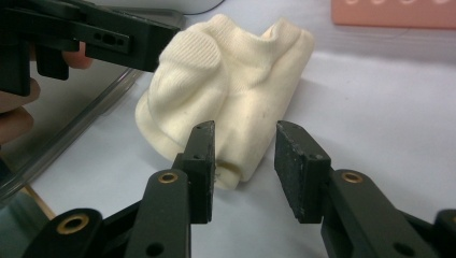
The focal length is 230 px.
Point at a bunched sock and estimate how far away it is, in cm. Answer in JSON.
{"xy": [231, 91], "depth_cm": 11.5}
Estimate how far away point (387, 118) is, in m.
0.116
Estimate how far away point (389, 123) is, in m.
0.114
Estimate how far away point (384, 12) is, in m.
0.145
